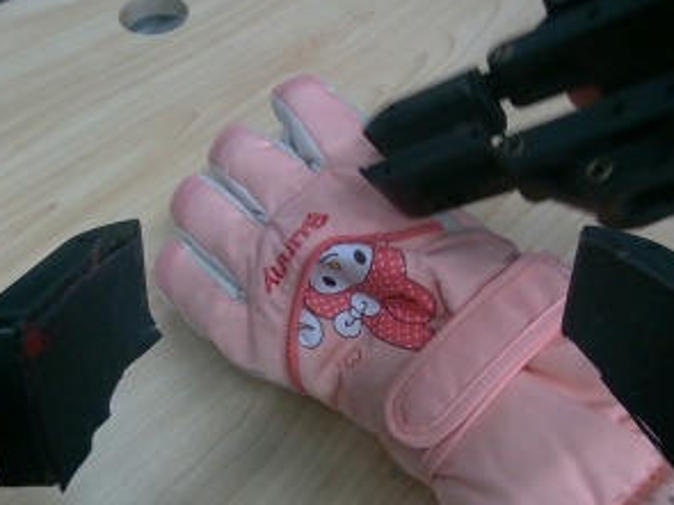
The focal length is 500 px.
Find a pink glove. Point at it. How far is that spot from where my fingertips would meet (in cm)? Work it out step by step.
Where the fingertips would meet: pixel (353, 264), depth ≈ 11.4 cm
Pink glove: pixel (389, 311), depth ≈ 15.9 cm
Forward = object depth - fingertip depth = 15.9 - 11.4 = 4.5 cm
Right of the fingertips ≈ 1.6 cm
Down from the fingertips ≈ 1.8 cm
Straight-line distance = √(forward² + right² + down²) = √(4.5² + 1.6² + 1.8²) = 5.1 cm
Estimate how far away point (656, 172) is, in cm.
10.1
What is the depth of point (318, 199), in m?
0.171
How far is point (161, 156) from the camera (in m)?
0.290
